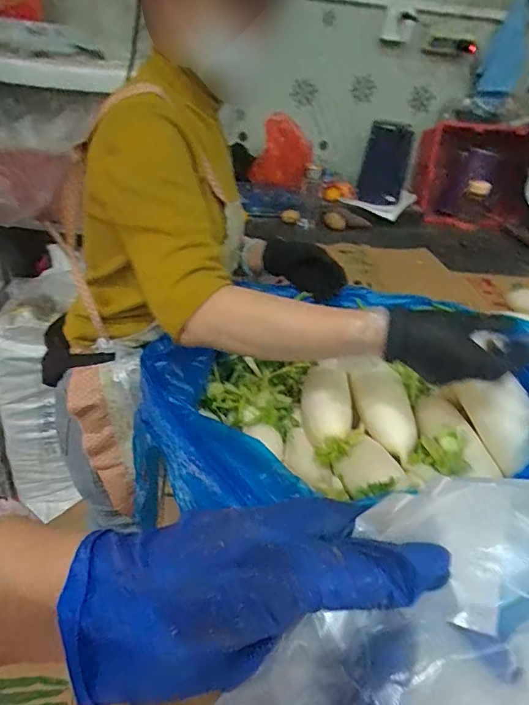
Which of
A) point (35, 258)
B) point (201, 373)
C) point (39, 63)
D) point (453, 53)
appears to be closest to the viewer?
point (201, 373)

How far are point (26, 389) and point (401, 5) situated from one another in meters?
1.651

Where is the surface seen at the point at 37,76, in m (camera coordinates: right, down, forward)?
(-0.509, -0.621, 1.061)

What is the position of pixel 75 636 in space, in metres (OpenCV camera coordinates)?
(-0.074, 0.111, 0.184)

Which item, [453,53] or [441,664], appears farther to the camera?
[453,53]

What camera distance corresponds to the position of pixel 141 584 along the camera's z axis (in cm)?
18.4

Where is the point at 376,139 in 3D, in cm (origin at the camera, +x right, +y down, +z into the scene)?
(38.0, -71.9, 159.7)

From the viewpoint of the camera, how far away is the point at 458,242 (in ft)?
5.489

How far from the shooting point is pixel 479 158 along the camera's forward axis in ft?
5.426

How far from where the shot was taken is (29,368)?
1235 mm

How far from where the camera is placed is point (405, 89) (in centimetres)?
173.6

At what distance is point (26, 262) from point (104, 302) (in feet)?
3.036

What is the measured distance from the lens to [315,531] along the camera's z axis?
0.193 meters

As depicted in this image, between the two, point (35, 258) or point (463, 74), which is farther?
point (463, 74)

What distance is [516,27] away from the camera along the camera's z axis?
154.3cm

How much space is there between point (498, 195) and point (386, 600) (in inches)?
74.70

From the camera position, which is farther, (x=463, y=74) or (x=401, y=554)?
(x=463, y=74)

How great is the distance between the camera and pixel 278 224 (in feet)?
5.058

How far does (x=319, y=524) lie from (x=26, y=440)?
4.493 feet

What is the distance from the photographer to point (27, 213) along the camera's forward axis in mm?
1229

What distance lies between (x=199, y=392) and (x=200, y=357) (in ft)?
0.159

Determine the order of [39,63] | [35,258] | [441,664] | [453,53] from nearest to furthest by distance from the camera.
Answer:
[441,664], [39,63], [35,258], [453,53]

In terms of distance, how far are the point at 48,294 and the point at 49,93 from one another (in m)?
0.487
